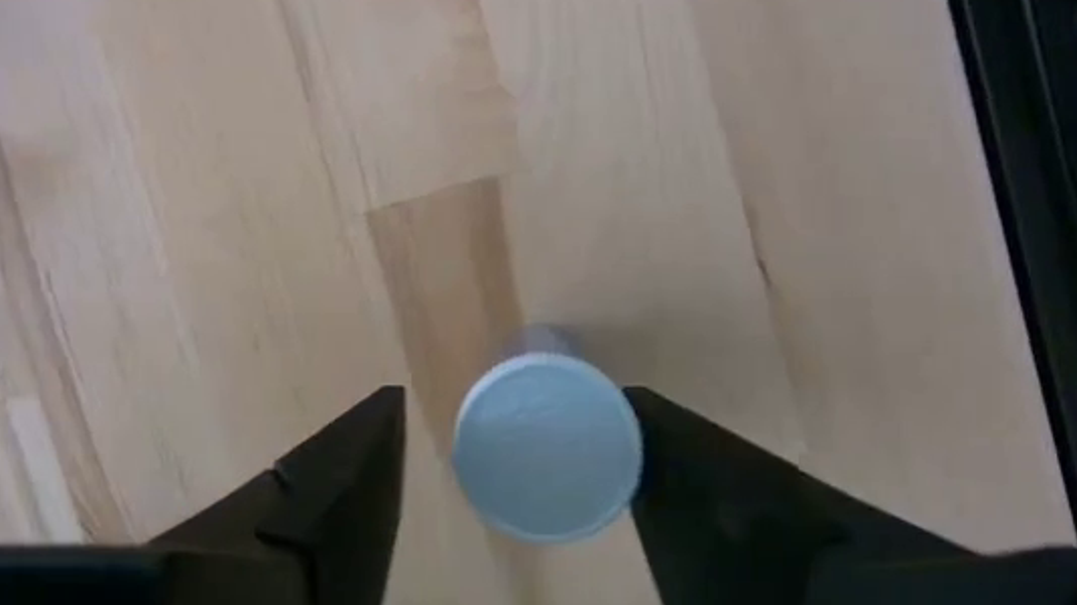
depth from camera for the white cap
The white cap sits 8.8 centimetres from the camera.

Before I do anything, I need to know how wide the white cap is.
A grasp on the white cap requires a jaw opening of about 2.7 centimetres.

